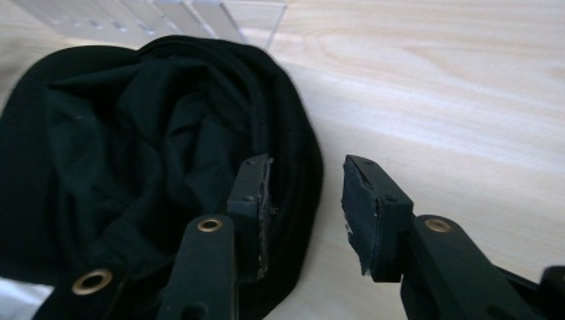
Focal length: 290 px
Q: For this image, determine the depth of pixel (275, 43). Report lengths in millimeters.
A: 260
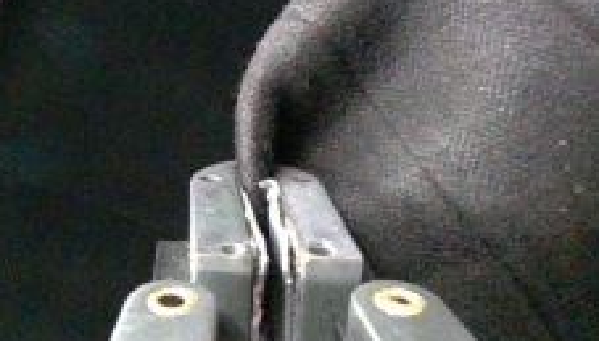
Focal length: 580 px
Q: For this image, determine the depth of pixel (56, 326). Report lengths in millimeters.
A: 1228
